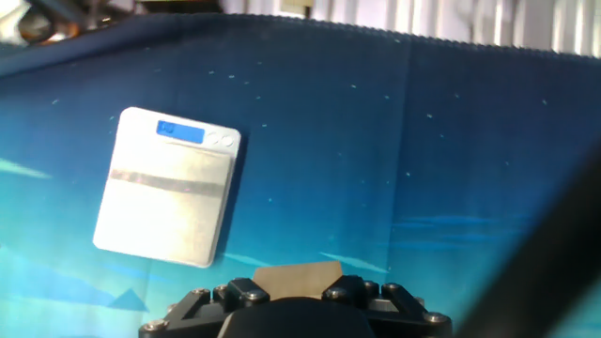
point (60, 212) depth (from camera) (mm) ... 379
sensor-to-point (275, 130) distance (mm) ... 389
point (113, 280) depth from viewpoint (mm) ... 377
point (71, 322) camera range (mm) ... 374
distance point (577, 58) to point (524, 209) (mm) ... 153
Distance (point (60, 212), point (113, 280)) (mm) ... 76
est. distance point (47, 276) to point (275, 130) (mm) ... 239
depth to point (577, 58) (mm) ... 403
